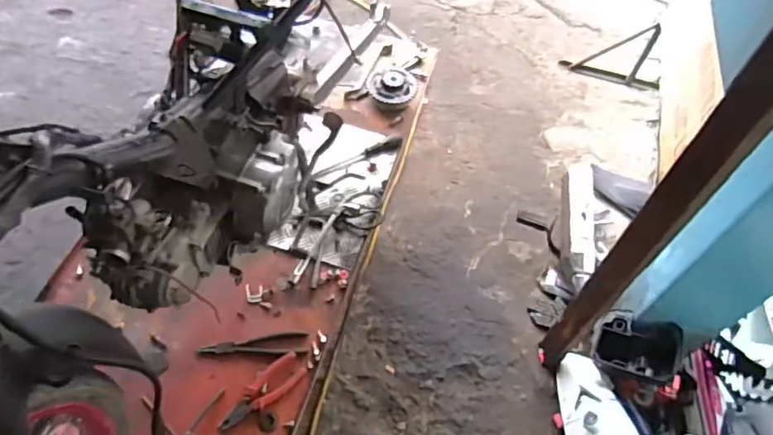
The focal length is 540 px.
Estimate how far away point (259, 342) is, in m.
1.068
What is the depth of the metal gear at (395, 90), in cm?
146.3
